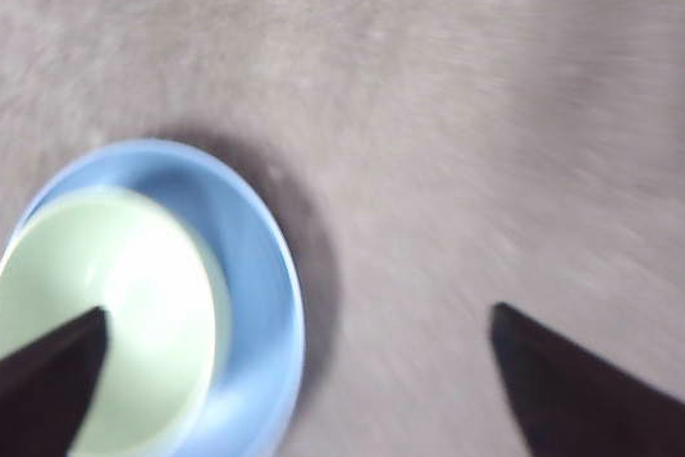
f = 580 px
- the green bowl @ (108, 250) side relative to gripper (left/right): left
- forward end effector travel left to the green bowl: 18.7 cm
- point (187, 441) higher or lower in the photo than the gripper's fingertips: lower
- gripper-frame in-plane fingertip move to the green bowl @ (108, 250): left 10.8 cm; down 8.0 cm
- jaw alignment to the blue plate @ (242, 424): left 3.0 cm; down 15.4 cm
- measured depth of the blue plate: 30.2 cm
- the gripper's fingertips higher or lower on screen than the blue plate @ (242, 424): higher
